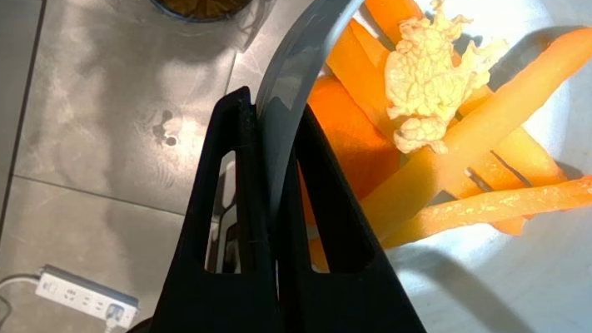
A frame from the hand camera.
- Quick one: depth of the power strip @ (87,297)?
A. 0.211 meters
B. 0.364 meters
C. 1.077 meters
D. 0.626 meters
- C. 1.077 meters
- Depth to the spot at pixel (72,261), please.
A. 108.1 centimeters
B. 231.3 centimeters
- A. 108.1 centimeters
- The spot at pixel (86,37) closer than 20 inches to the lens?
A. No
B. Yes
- A. No
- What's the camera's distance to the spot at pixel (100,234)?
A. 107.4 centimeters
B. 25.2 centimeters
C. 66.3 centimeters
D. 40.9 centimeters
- A. 107.4 centimeters
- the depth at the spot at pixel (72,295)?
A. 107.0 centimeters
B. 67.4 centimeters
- A. 107.0 centimeters
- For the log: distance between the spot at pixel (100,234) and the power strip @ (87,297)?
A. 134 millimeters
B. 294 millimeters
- A. 134 millimeters
